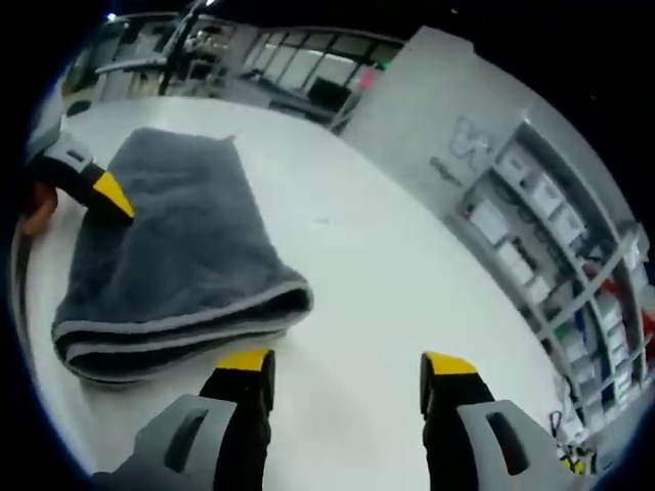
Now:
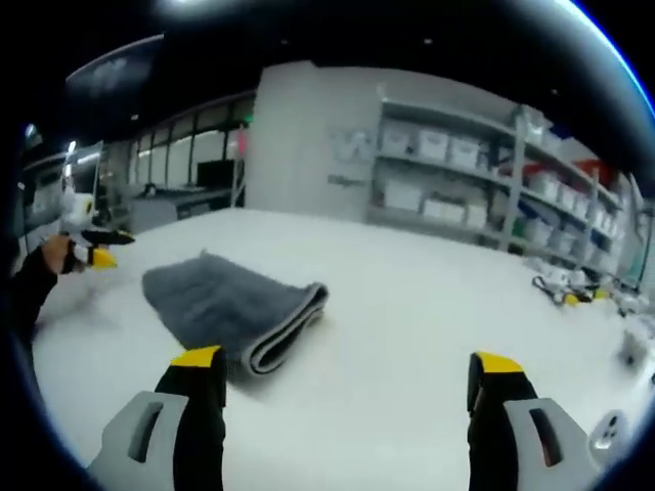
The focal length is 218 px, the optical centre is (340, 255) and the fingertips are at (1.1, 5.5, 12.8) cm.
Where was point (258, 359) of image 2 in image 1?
[77, 351]
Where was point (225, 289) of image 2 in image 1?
[187, 192]
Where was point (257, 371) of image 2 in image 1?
[69, 368]
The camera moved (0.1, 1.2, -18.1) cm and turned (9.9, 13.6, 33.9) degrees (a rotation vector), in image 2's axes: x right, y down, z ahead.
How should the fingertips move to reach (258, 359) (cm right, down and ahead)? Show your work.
Same point in image 1: (77, 351)
Lens distortion: too large to triangulate
Depth ≈ 18.0 cm
Right of the camera ≈ -7.8 cm
Down from the camera ≈ 9.9 cm
Offset = (right, down, depth) - fingertips = (-7.8, 9.9, 18.0) - (1.1, 5.5, 12.8) = (-8.9, 4.4, 5.2) cm
Between the fingers? no
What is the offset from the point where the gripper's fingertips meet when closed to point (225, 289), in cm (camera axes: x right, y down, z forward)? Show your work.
Same point in image 1: (187, 192)
Lens distortion: too large to triangulate
Depth ≈ 29.5 cm
Right of the camera ≈ -17.3 cm
Down from the camera ≈ 5.2 cm
Offset = (right, down, depth) - fingertips = (-17.3, 5.2, 29.5) - (1.1, 5.5, 12.8) = (-18.4, -0.3, 16.7) cm
Between the fingers? no
